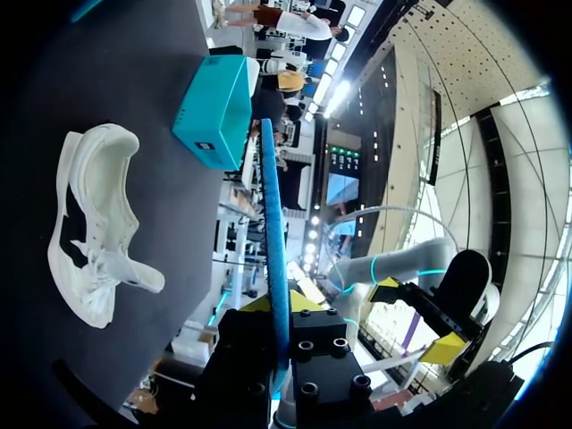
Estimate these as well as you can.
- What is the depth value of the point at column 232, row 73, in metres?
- The point at column 232, row 73 has a depth from the camera of 0.399 metres.
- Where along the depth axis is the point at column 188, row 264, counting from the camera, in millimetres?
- The point at column 188, row 264 sits 649 millimetres from the camera.
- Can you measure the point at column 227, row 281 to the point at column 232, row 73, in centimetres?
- The segment joining the point at column 227, row 281 and the point at column 232, row 73 has a length of 546.4 centimetres.
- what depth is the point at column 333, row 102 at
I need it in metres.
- The point at column 333, row 102 is at a depth of 6.272 metres.
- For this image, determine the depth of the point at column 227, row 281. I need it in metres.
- The z-distance from the camera to the point at column 227, row 281 is 5.147 metres.
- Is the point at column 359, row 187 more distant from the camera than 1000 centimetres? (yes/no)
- no
